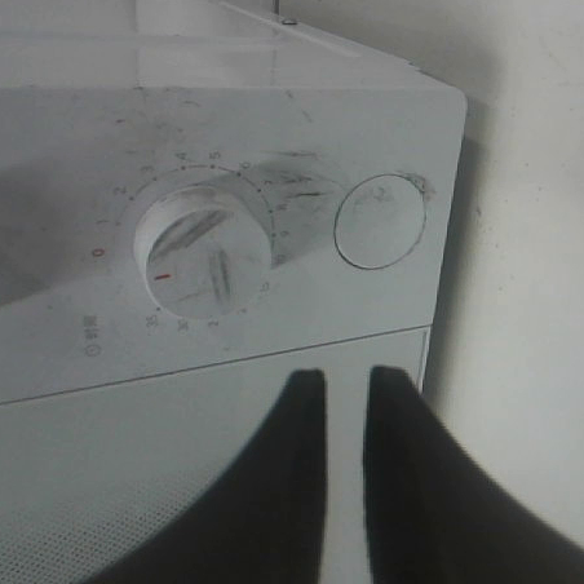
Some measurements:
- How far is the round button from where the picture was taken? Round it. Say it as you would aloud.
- twenty-two centimetres
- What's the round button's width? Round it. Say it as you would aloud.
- three centimetres
